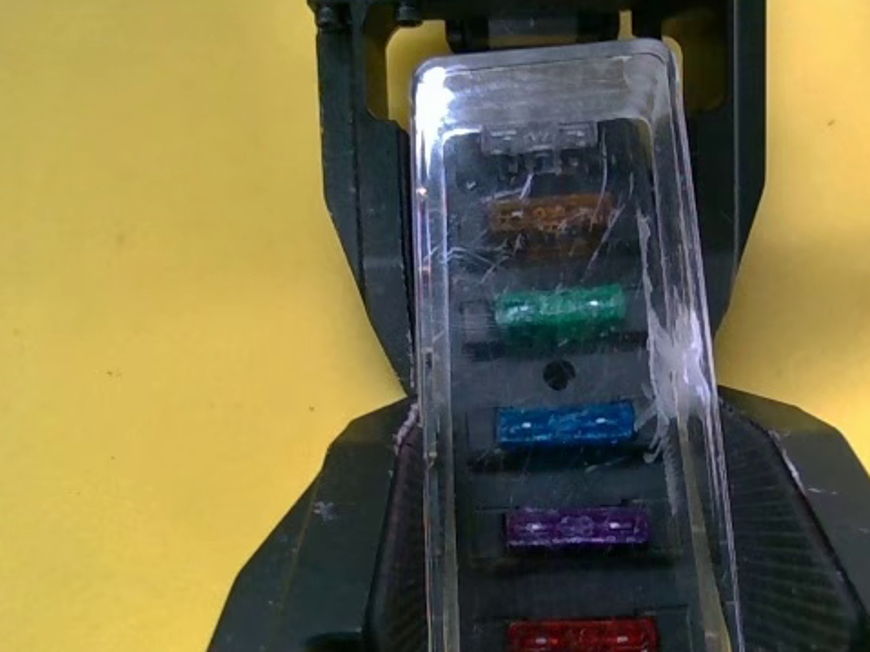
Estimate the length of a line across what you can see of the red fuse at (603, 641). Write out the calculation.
Real span ≈ 1.8 cm
Edges: (509, 644), (656, 640)
Span in pixels = sqrt((656 - 509)^2 + (644 - 640)^2) = 147 px
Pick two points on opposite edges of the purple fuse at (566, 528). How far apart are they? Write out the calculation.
Real span ≈ 1.8 cm
Edges: (507, 528), (649, 528)
Span in pixels = 649 - 507 = 142 px
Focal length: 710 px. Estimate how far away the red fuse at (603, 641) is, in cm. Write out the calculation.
Distance = focal length * real span / span in pixels = 710 * 1.8 / 147 = 8.7 cm
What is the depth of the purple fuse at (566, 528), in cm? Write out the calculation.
Distance = focal length * real span / span in pixels = 710 * 1.8 / 142 = 9.0 cm
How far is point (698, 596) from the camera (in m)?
0.09
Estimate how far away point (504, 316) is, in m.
0.10
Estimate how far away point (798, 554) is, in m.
0.07
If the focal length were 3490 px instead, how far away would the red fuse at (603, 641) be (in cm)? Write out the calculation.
Distance = focal length * real span / span in pixels = 3490 * 1.8 / 147 = 42.7 cm
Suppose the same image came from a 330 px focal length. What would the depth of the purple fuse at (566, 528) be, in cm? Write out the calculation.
Distance = focal length * real span / span in pixels = 330 * 1.8 / 142 = 4.2 cm
